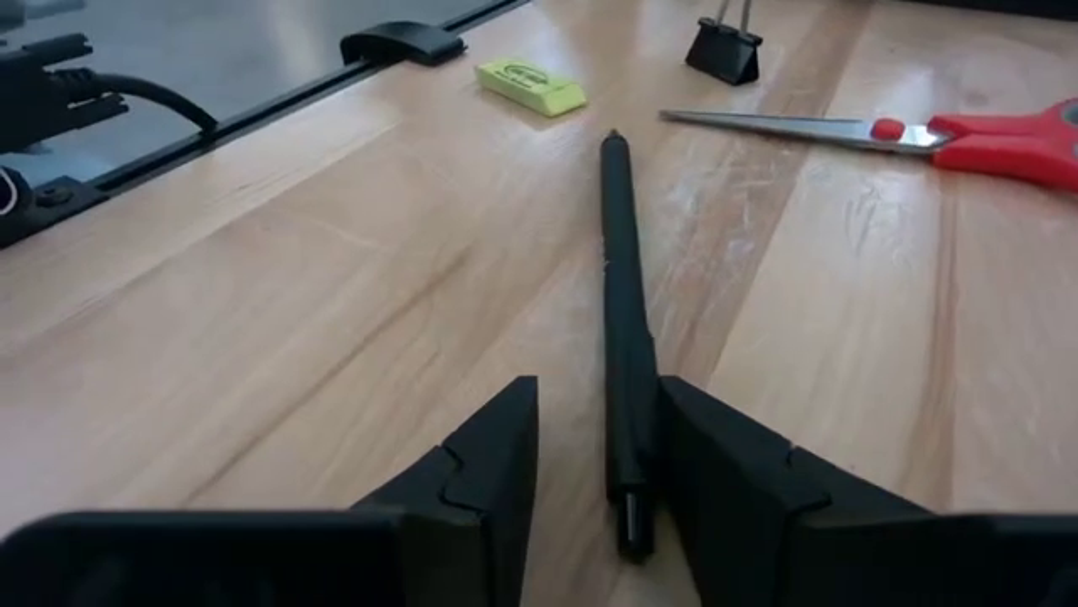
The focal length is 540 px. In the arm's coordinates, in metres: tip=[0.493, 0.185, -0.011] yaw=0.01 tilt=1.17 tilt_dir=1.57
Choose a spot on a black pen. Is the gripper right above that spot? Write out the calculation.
Black pen: pixel (622, 356)
Going straight down, the gripper lands at: (590, 413)
Gap right in the image ~ 0.007 m
Gap up in the image ~ 0.009 m
Image right, in the arm's axes = (cos(yaw), sin(yaw)) = (cos(0.01), sin(0.01)) = (1.000, 0.010)
Image up, in the arm's axes = (-sin(yaw), cos(yaw)) = (-0.010, 1.000)
Move = gap right * image right + gap up * image up = 0.007 * (1.000, 0.010) + 0.009 * (-0.010, 1.000) = (0.007, 0.009) m
Target = tip + move = (0.493, 0.185) + (0.007, 0.009) = (0.500, 0.194) m
Distance to move = sqrt(0.007**2 + 0.009**2) = 0.011 m
Lined up (within 0.02 m)? 0.011 < 0.02, so yes
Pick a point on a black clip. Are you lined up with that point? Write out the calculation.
Black clip: pixel (725, 49)
Going straight down, the gripper lands at: (590, 413)
Gap right in the image ~ 0.070 m
Gap up in the image ~ 0.182 m
Image right, in the arm's axes = (cos(yaw), sin(yaw)) = (cos(0.01), sin(0.01)) = (1.000, 0.010)
Image up, in the arm's axes = (-sin(yaw), cos(yaw)) = (-0.010, 1.000)
Move = gap right * image right + gap up * image up = 0.070 * (1.000, 0.010) + 0.182 * (-0.010, 1.000) = (0.068, 0.183) m
Target = tip + move = (0.493, 0.185) + (0.068, 0.183) = (0.561, 0.368) m
Distance to move = sqrt(0.068**2 + 0.183**2) = 0.195 m
Lined up (within 0.02 m)? 0.195 >= 0.02, so no
